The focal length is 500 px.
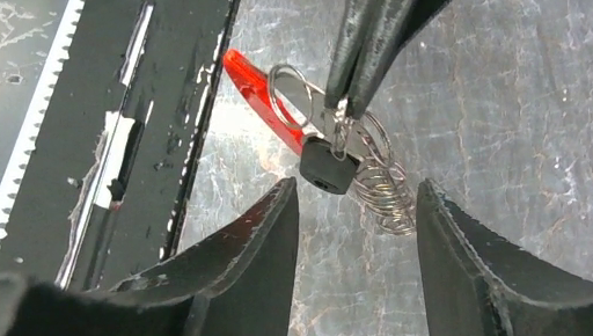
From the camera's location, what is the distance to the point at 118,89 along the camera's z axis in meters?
0.408

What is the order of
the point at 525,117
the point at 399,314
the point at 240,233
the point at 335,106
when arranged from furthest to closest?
the point at 525,117, the point at 399,314, the point at 335,106, the point at 240,233

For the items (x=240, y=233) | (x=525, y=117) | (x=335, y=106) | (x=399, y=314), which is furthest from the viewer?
(x=525, y=117)

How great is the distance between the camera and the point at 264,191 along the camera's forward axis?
1.293 ft

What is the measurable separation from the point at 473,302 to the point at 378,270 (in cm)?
31.7

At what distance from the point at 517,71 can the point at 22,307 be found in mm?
437

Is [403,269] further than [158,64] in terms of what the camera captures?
No

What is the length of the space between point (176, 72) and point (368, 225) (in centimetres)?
19.6

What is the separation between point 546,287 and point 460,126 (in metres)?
0.351

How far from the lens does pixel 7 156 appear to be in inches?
15.79

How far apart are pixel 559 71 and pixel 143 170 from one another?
35.6 centimetres

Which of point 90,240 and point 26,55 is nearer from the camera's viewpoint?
point 90,240

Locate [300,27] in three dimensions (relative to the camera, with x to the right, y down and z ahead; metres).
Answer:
(0.004, -0.119, 0.419)

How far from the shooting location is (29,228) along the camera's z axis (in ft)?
1.276

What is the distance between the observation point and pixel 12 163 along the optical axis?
400mm

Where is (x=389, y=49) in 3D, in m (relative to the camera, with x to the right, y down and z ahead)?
(0.026, -0.033, 0.135)

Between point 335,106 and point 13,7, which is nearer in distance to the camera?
point 335,106

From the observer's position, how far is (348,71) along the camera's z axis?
5.49 inches

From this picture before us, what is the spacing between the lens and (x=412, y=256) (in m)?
0.382

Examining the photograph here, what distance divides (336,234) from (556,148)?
19.8cm

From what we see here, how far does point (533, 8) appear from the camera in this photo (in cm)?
42.0

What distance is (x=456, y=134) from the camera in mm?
400

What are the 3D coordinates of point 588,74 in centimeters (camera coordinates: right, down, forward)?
(25.8, -8.2, 40.7)
